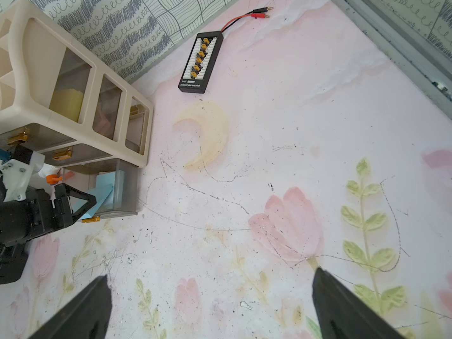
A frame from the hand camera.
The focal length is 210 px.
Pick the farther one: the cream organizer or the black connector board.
The black connector board is the farther one.

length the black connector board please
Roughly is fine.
It's 15 cm long.

